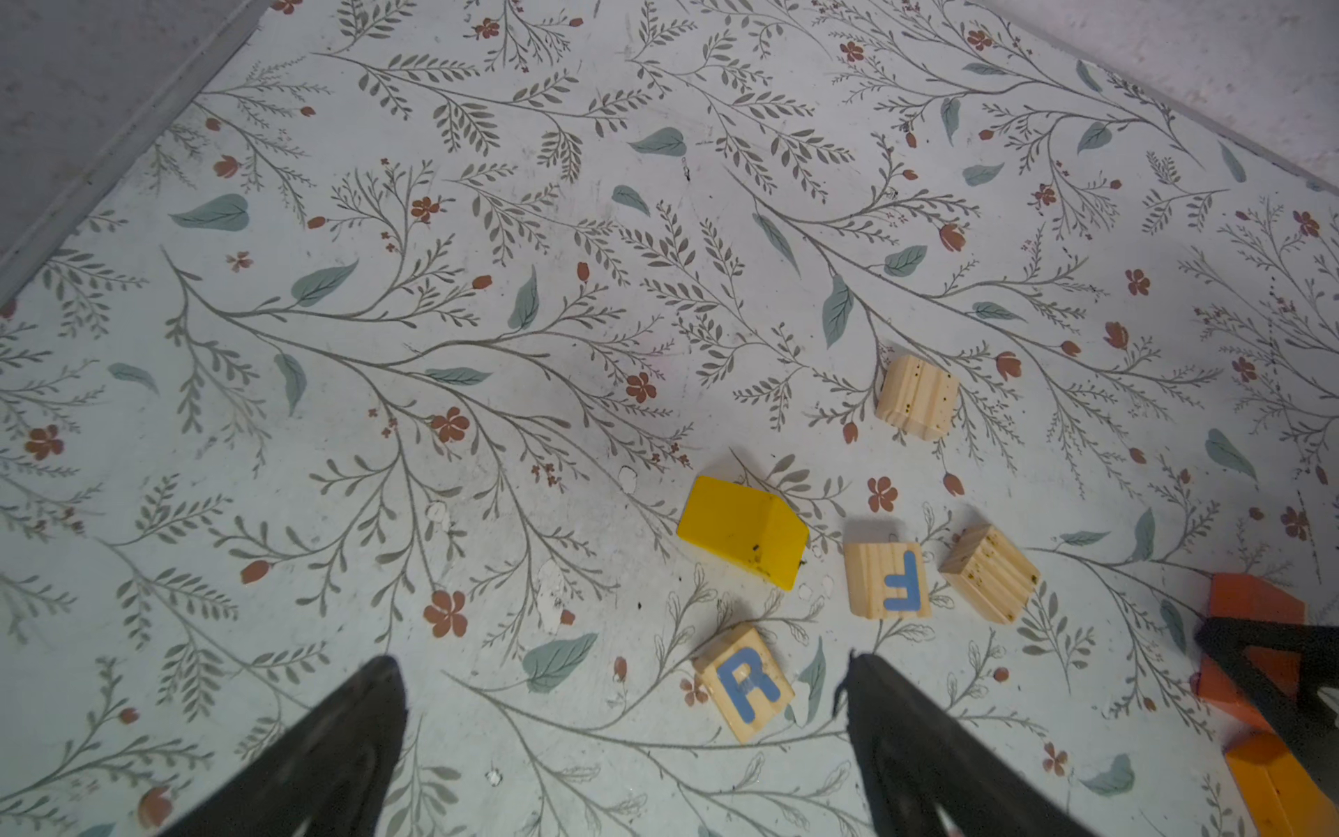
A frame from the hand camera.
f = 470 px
<question>Before I do anything, I need to know how wide the yellow roof seen at (743, 532) is. (Unit: cm) Return JSON.</question>
<answer>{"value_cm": 3.1}</answer>
<question>How long is the yellow roof seen at (743, 532) at its longest point? (Unit: cm) Return JSON.</question>
<answer>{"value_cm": 5.7}</answer>
<question>What distance is there between the mat seen at (508, 217) and the yellow roof seen at (743, 532)? (Unit: cm) Return JSON.</question>
<answer>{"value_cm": 18.6}</answer>
<question>Which is closer: the yellow roof seen at (743, 532), the mat seen at (508, 217)? Return JSON.</question>
<answer>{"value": "yellow roof"}</answer>
